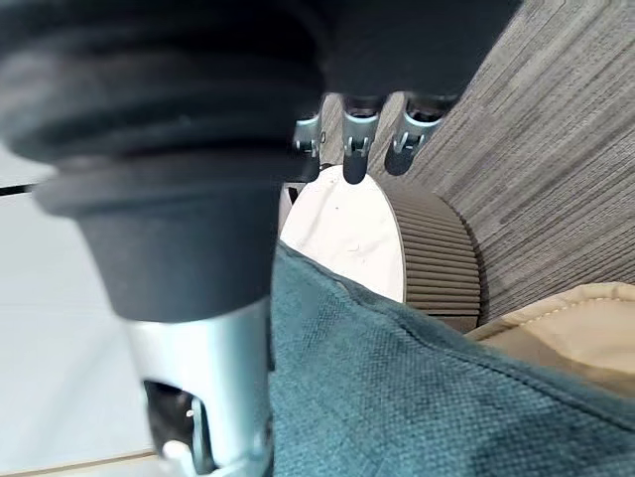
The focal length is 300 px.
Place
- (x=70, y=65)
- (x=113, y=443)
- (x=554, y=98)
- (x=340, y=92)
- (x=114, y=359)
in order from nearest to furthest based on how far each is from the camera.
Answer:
1. (x=70, y=65)
2. (x=340, y=92)
3. (x=554, y=98)
4. (x=113, y=443)
5. (x=114, y=359)

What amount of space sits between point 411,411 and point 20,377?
95.0 centimetres

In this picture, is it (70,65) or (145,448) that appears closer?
(70,65)

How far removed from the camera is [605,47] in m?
0.504

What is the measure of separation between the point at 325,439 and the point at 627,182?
2.094 ft

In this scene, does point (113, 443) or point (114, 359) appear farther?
point (114, 359)

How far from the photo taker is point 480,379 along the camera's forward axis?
0.115 m

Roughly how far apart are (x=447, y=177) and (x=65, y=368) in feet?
3.520

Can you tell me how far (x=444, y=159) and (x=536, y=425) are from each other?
29.74 inches

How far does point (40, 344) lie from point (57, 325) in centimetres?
5.6

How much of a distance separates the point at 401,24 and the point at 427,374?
12.0 cm

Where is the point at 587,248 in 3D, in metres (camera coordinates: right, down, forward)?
(0.480, -0.001, 0.511)

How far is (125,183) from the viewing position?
4.1 centimetres

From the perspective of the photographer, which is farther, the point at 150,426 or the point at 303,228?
the point at 303,228

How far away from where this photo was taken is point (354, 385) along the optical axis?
136mm

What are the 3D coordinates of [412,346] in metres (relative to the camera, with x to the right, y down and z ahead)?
(0.047, 0.044, 0.137)

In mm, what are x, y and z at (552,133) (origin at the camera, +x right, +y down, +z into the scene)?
(468, -224, 572)

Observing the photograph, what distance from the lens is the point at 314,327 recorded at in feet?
0.541

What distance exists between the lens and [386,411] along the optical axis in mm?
123

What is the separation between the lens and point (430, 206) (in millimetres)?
659

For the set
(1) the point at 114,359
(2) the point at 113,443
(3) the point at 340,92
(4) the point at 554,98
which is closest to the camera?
(3) the point at 340,92

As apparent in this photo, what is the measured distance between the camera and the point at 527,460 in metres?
0.097

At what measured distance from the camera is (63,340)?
765 millimetres
